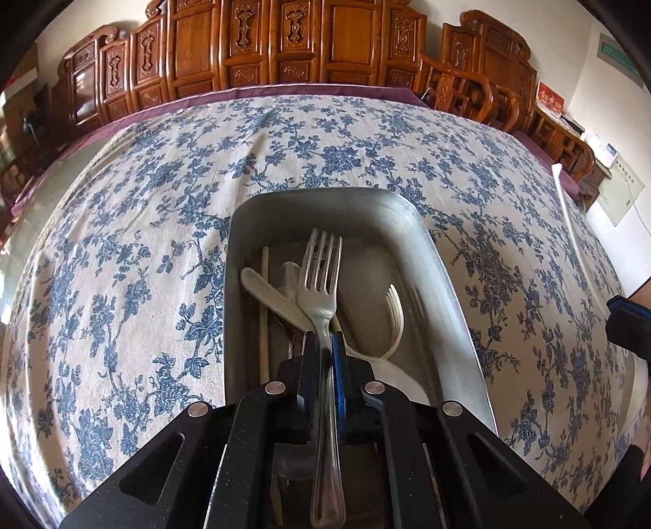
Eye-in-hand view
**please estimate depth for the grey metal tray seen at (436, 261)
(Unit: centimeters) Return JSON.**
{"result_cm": 13.9}

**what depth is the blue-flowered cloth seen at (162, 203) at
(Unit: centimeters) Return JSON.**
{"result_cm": 22.6}

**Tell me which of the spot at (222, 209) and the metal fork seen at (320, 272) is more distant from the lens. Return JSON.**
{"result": "spot at (222, 209)"}

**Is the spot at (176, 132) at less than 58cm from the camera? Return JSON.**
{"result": true}

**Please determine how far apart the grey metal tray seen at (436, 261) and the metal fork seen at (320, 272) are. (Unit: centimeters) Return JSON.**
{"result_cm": 7.3}

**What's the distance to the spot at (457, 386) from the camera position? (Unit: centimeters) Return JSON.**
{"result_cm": 12.3}

